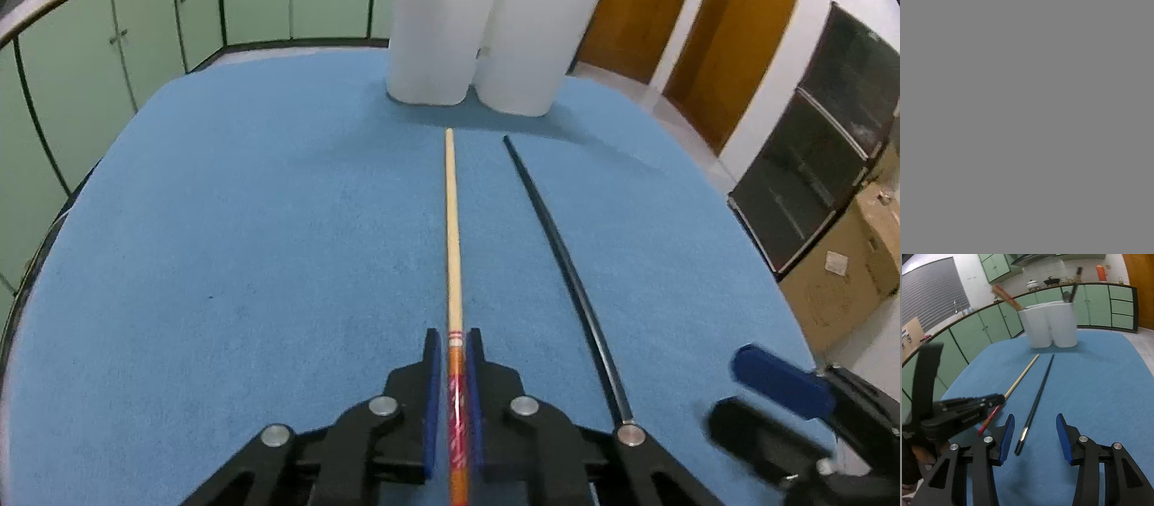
Between the black chopstick at x=1041, y=389 and the blue table at x=1103, y=389, which is further from where the shot was taken?
black chopstick
how far away is the spot at pixel x=961, y=334 from the camera in this shot
Answer in m.
1.277
Determine the additional camera distance of the spot at pixel x=986, y=363 over the spot at pixel x=1055, y=349. Answer in m.
0.071
Looking at this photo, would you say the wooden chopstick at x=1020, y=377 is nearer to the camera than the spot at pixel x=966, y=307?
Yes
How far away does the utensil holder at x=1051, y=323 sit from the point where this was shot? Answer in m.
0.282
